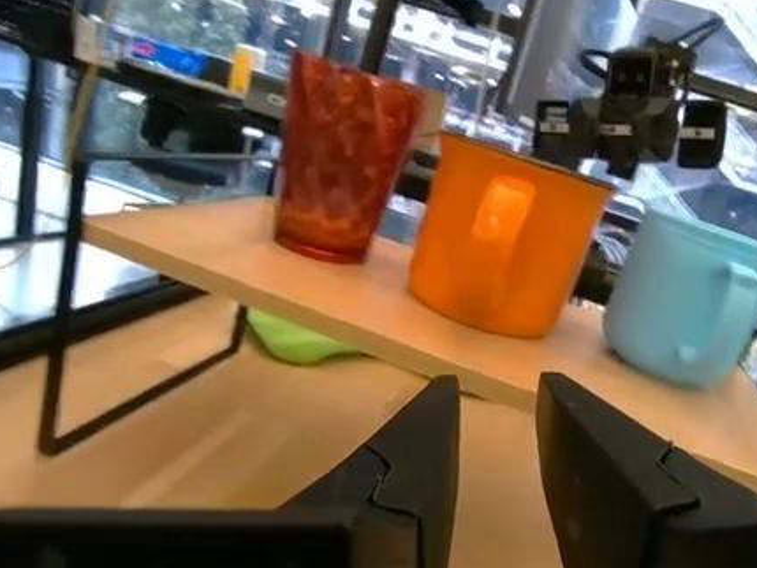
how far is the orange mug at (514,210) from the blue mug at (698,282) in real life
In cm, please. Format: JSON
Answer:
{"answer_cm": 10.7}
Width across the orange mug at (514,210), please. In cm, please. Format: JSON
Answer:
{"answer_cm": 9.4}
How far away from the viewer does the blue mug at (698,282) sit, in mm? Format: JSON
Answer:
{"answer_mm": 305}
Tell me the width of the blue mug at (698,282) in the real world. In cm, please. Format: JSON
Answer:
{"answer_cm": 8.0}
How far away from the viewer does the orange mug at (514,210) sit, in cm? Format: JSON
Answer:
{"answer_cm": 29.3}
